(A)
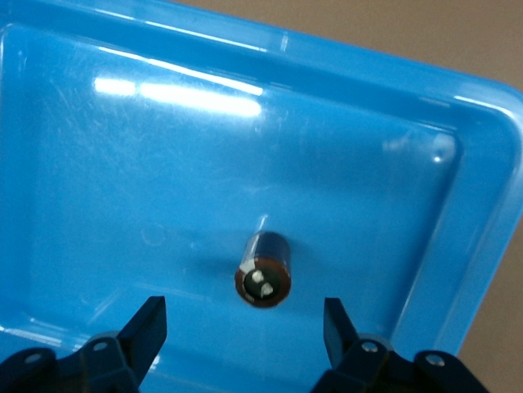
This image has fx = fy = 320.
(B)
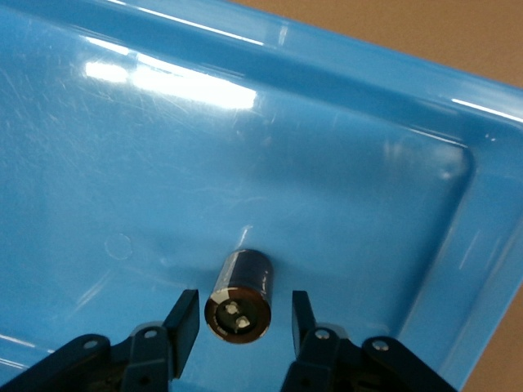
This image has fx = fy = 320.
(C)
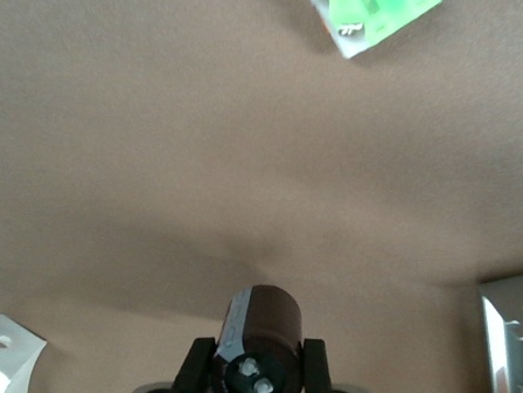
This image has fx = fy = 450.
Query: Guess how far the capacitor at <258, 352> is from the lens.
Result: It's roughly 13.8 centimetres from the lens.
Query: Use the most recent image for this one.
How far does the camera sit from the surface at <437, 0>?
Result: 12.9 centimetres from the camera.
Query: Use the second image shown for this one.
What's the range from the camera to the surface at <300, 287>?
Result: Roughly 18.2 centimetres from the viewpoint.
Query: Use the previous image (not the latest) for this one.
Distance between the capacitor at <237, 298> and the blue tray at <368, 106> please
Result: Around 10.8 centimetres.
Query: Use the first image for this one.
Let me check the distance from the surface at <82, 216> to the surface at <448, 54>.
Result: 24.4 centimetres
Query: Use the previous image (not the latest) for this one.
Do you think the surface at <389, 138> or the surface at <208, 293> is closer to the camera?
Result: The surface at <389, 138> is closest.
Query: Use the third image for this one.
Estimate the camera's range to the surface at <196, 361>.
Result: I'd estimate 14.2 centimetres.
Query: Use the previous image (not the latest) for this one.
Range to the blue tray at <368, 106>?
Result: Close to 15.0 centimetres.
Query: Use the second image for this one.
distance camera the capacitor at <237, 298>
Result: Its depth is about 13.8 centimetres.
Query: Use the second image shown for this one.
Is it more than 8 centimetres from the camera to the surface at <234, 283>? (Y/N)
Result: Y
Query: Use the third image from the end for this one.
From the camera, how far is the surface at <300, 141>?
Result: About 18.9 centimetres from the camera.
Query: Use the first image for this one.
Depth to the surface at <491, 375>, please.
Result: The surface at <491, 375> sits about 21.5 centimetres away.
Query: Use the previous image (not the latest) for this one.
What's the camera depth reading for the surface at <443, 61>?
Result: The depth is 14.9 centimetres.
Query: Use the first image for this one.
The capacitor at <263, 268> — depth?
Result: Roughly 16.4 centimetres from the viewpoint.
